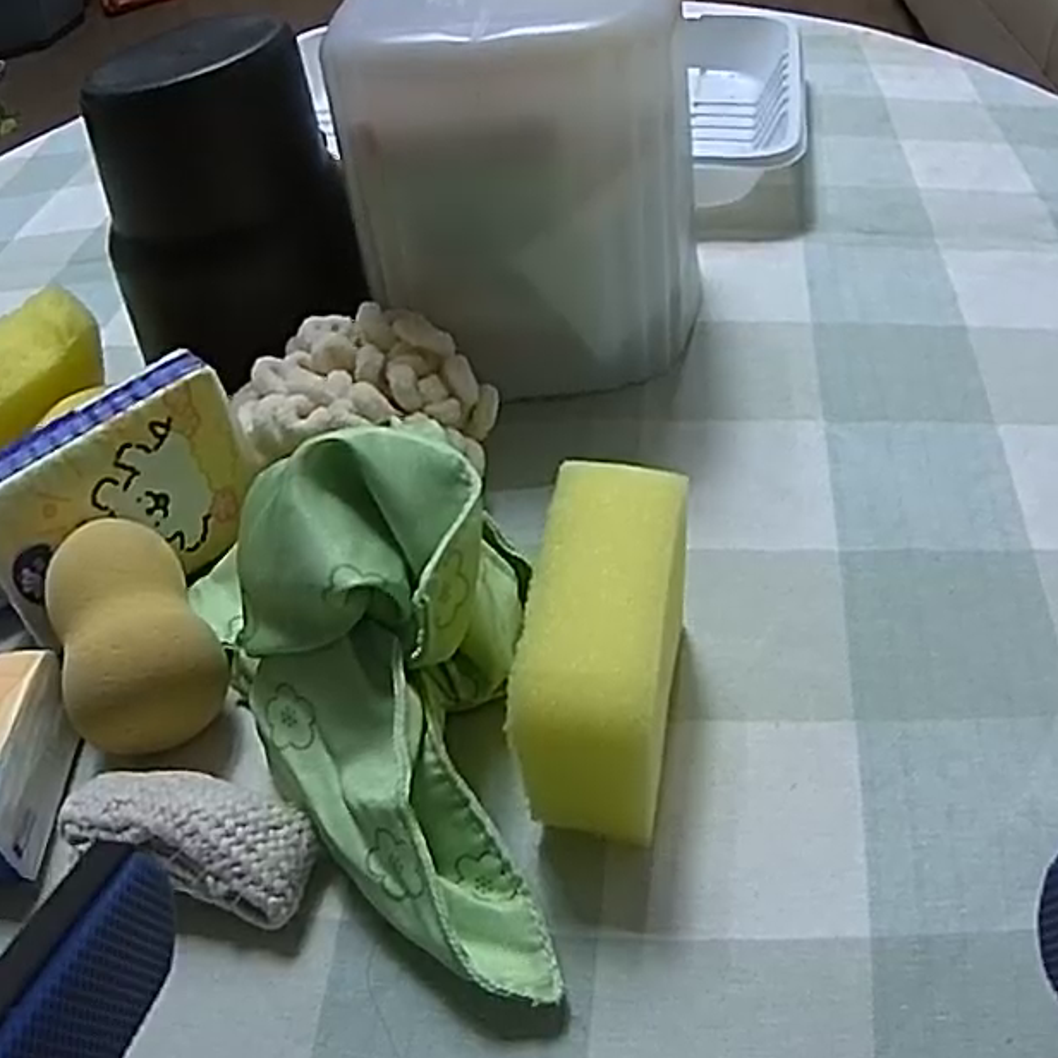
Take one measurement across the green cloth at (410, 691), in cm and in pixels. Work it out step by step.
Actual span ≈ 11.3 cm
Edges: (297, 450), (557, 1001)
Span in the image = √((557 − 297)² + (1001 − 450)²) = 609 px
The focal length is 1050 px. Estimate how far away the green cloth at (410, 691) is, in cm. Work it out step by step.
Depth = focal length × actual span / span in the image = 1050 × 11.3 / 609 = 19.5 cm
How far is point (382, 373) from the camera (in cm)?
27.3
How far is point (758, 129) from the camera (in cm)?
43.9
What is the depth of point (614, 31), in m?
0.23
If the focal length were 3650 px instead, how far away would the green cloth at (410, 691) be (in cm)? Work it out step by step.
Depth = focal length × actual span / span in the image = 3650 × 11.3 / 609 = 67.7 cm
